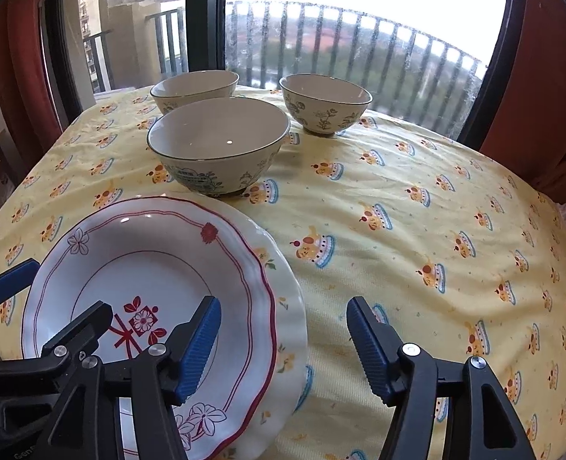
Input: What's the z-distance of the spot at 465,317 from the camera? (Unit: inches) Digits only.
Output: 6.6
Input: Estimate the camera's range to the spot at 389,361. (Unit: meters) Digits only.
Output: 0.069
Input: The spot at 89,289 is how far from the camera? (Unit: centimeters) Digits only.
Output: 13.1
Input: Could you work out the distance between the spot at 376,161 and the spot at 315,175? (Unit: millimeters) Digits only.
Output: 99
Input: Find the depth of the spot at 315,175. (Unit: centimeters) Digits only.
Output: 26.3
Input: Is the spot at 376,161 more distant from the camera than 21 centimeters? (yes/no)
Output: Yes.
